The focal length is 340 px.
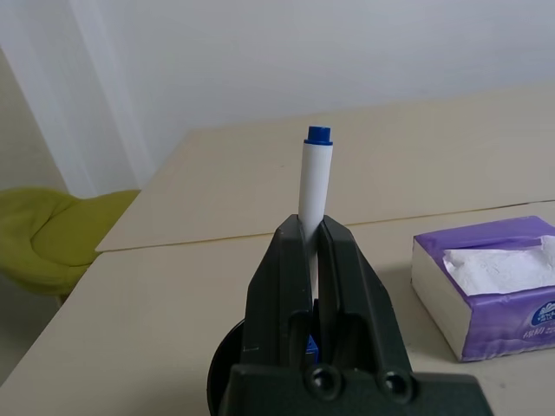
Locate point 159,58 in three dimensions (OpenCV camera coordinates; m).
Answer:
(-0.351, -0.452, 1.012)

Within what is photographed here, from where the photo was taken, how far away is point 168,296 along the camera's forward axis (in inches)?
14.64

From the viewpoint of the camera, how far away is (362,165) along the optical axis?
0.547m

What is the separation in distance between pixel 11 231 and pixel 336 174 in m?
0.637

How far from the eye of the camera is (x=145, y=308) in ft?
1.186

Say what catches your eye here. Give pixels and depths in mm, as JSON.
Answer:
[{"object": "white pen", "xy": [312, 184], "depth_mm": 119}]

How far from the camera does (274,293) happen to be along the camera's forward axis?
8.7cm

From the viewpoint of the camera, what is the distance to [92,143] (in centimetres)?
118.0

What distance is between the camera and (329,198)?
18.83 inches

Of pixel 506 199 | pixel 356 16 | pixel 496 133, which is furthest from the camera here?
pixel 356 16

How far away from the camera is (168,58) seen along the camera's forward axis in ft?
3.307

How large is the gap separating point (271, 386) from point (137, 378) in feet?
0.931

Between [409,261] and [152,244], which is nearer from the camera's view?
[409,261]

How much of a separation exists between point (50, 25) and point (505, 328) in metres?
1.296

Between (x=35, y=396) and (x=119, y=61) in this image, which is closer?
(x=35, y=396)

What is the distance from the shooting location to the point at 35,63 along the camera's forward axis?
1049 millimetres

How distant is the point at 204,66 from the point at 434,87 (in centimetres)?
66.9

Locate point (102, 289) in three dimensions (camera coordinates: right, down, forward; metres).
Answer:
(-0.208, 0.095, 0.405)
